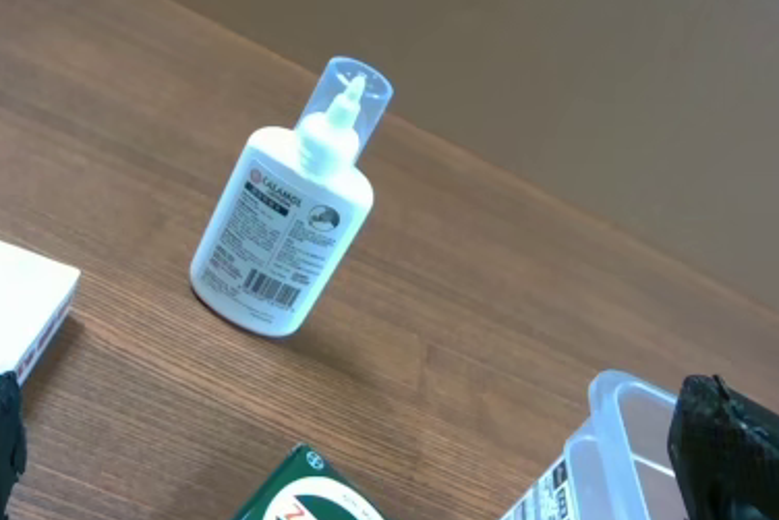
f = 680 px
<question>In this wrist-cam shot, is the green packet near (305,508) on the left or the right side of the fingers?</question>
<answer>left</answer>
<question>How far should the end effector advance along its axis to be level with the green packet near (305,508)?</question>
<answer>Still 9.1 centimeters.</answer>
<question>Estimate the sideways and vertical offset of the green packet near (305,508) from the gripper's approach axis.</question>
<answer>Go 1.6 centimeters left and 14.1 centimeters down.</answer>
